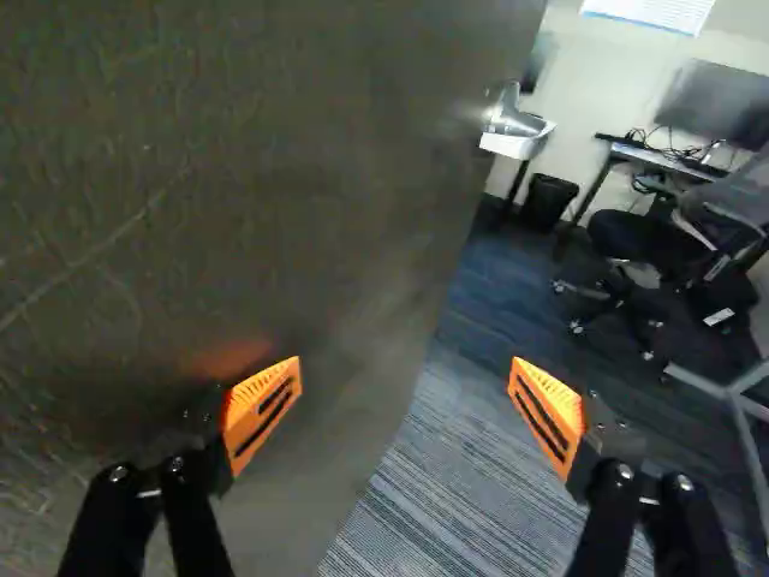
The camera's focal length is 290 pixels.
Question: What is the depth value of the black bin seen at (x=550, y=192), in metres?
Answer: 2.297

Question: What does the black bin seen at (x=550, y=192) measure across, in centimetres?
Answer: 31.4

